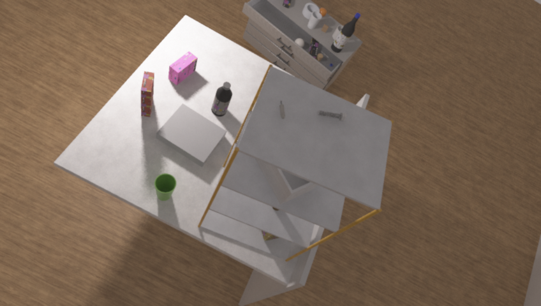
true distance the cup at (164, 186) to the bolt at (340, 116) = 2.4 ft
viewer distance to the cup at (164, 186) = 4.3 ft
spatial distance the box at (182, 67) to the point at (263, 14) = 4.0 ft
the point at (164, 125) distance from lens = 4.5 ft
viewer distance to the point at (263, 14) = 8.2 ft
